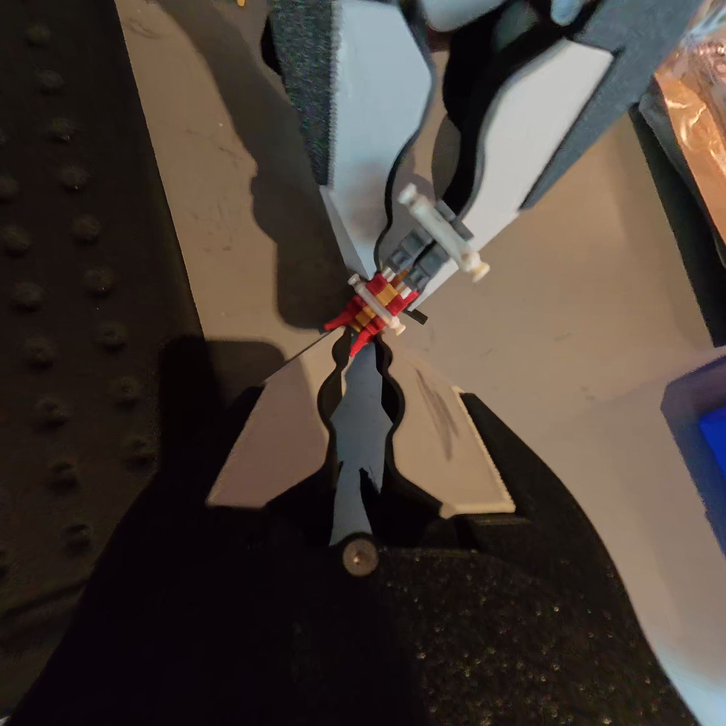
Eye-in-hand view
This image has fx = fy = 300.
I'm trying to tell which is farther from the camera, the spot at pixel [304, 484] or the spot at pixel [385, 340].
the spot at pixel [385, 340]
The spot at pixel [11, 139] and the spot at pixel [196, 67]: which of them is farther from the lens?
the spot at pixel [196, 67]
Which one is closer to the lens, the spot at pixel [470, 309] or the spot at pixel [682, 261], in this image?
the spot at pixel [470, 309]
Tell me how far into the scene the spot at pixel [515, 13] sits, measured from the camera. Measure in inches. No need to be exact.
3 inches
If I drew a straight line from the spot at pixel [385, 340] to the spot at pixel [11, 139], how long would it be? Measure in inches. No need to be exact.
6 inches
How far off is the spot at pixel [196, 67] from the spot at pixel [682, 261]? Measure in inches. No need to be exact.
13 inches
